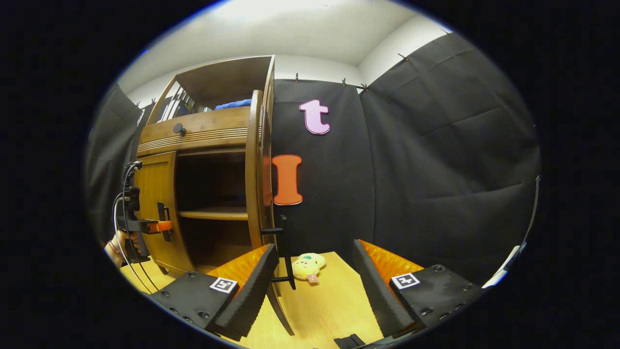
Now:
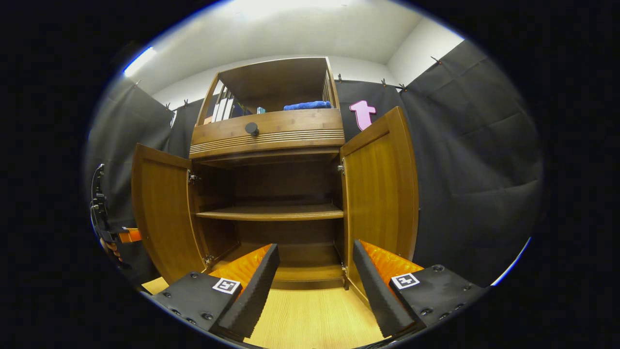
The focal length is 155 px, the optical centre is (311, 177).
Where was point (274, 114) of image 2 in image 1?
[201, 114]
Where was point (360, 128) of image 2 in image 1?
[308, 128]
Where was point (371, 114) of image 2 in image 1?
[322, 114]
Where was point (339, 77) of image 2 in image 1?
[296, 77]
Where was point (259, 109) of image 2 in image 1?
[206, 109]
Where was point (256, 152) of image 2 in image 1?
[181, 151]
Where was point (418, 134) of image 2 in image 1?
[374, 135]
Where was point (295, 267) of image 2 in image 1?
hidden
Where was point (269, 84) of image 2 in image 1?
[220, 84]
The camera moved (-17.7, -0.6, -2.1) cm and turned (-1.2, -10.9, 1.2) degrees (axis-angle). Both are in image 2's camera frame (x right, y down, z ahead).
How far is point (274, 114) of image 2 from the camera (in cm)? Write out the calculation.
Same point in image 1: (201, 114)
Lens distortion: too large to triangulate
Depth ≈ 47.6 cm
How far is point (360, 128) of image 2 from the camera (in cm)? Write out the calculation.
Same point in image 1: (308, 128)
Lens distortion: too large to triangulate
Depth ≈ 95.6 cm
